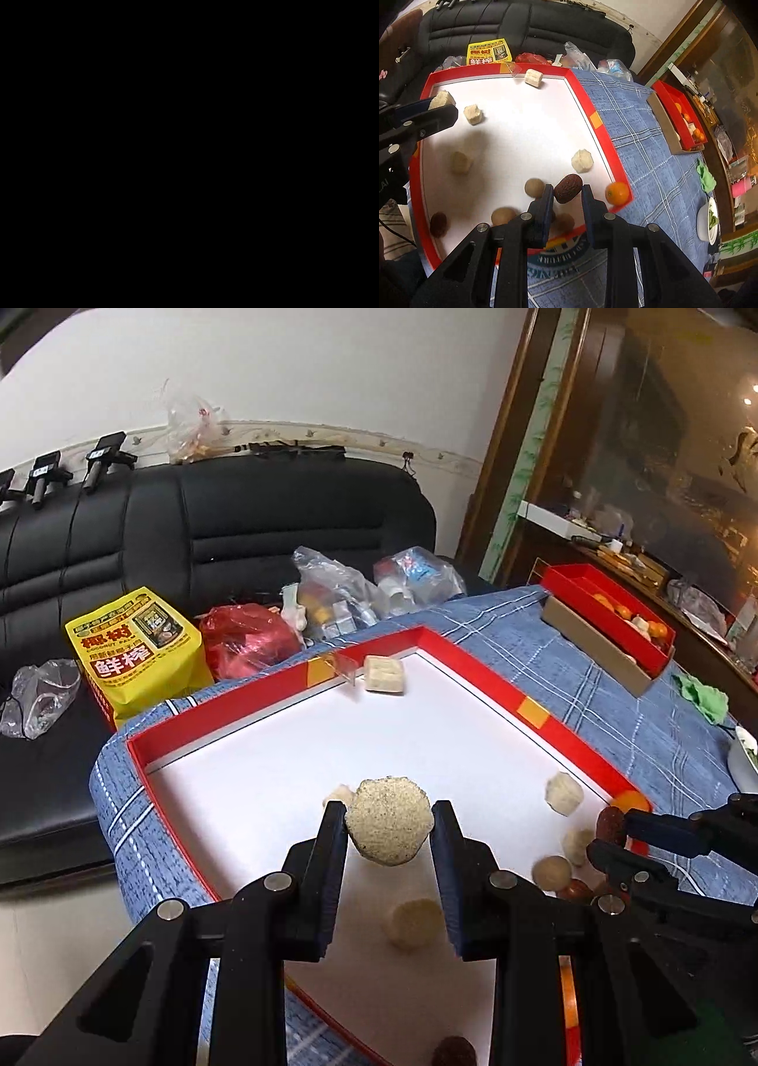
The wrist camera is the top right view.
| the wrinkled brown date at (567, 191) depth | 4.5 in |
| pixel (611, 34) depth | 30.7 in |
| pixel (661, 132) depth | 13.6 in |
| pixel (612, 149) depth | 8.2 in |
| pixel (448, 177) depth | 4.8 in |
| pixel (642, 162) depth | 10.2 in |
